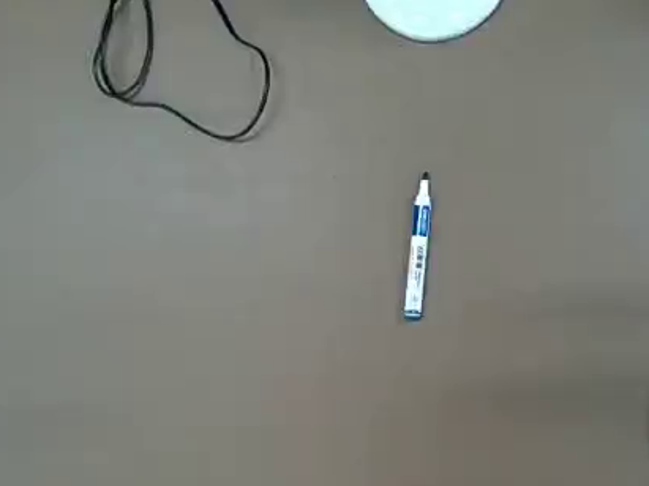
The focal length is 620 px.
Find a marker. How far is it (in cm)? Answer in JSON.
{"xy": [423, 205], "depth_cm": 56.5}
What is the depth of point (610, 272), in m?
0.576
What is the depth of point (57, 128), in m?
0.573
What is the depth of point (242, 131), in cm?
56.5
